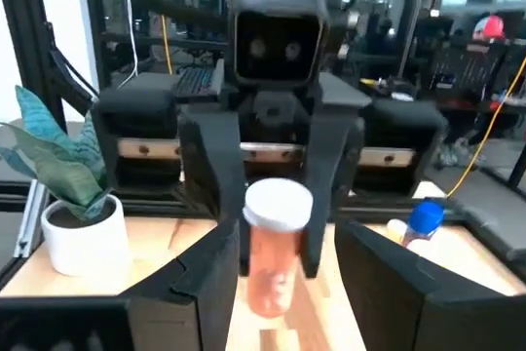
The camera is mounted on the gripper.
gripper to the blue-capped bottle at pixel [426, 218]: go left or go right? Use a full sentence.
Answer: In this image, the blue-capped bottle at pixel [426, 218] sits on the gripper's right.
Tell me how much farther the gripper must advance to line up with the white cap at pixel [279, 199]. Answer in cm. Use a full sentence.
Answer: Along the gripper's pointing direction, the white cap at pixel [279, 199] lies ahead of the fingertips by 2.1 cm.
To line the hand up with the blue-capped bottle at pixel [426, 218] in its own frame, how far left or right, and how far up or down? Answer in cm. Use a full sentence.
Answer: Aligning the claw with the blue-capped bottle at pixel [426, 218] in the tool frame takes 22.6 cm to the right and 16.4 cm down.
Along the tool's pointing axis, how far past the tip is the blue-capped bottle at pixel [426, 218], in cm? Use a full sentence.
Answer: Projected onto the approach axis, the distance from the fingertips to the blue-capped bottle at pixel [426, 218] comes to 30.9 cm.
